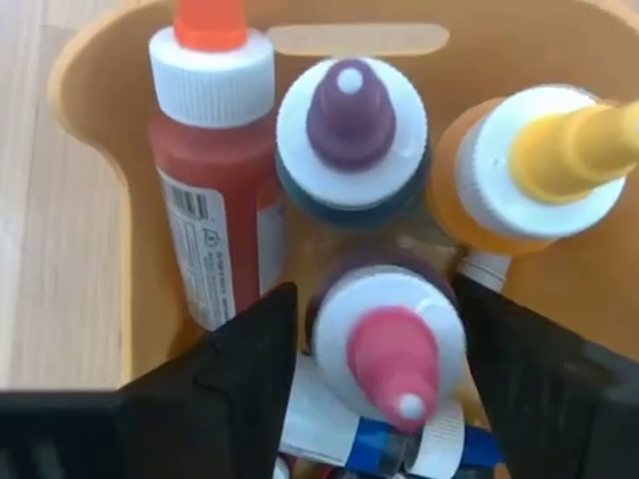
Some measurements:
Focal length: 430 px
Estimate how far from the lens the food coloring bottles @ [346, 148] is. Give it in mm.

It's about 75 mm away.

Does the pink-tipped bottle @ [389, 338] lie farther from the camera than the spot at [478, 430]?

No.

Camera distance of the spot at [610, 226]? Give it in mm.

It's 112 mm away.

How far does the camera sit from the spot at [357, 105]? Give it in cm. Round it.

The camera is 7 cm from the spot at [357, 105].

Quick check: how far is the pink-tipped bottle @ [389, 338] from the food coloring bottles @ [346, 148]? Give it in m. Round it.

Best guess: 0.03 m.

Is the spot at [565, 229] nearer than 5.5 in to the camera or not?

Yes.

